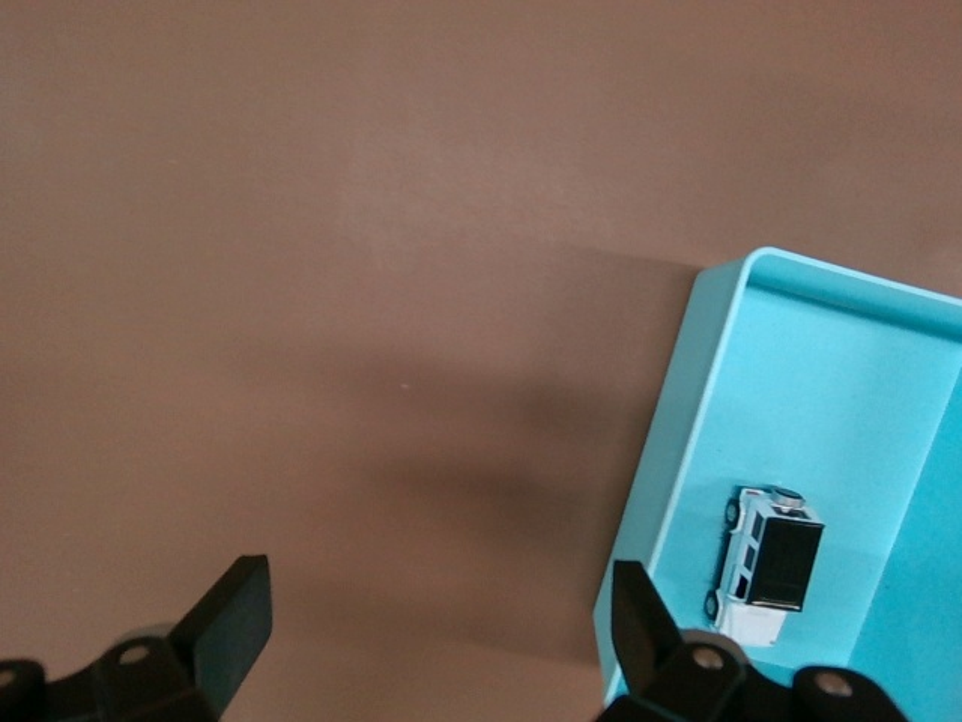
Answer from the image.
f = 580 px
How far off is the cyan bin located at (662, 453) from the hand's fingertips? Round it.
Distance is 28 centimeters.
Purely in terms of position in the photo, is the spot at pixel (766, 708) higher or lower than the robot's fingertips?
In the photo, the spot at pixel (766, 708) appears lower than the robot's fingertips.
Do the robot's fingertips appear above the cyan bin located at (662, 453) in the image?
No.
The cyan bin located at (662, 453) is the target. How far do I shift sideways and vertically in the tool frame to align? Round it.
The sideways and vertical offset from the gripper's axis to the cyan bin located at (662, 453) is 14 centimeters right and 3 centimeters down.
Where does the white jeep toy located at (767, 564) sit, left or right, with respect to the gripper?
Right.
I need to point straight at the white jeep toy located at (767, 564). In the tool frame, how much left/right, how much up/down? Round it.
The gripper should go 22 centimeters right and 12 centimeters down.
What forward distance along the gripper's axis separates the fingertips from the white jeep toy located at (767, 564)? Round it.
About 24 centimeters along the axis.
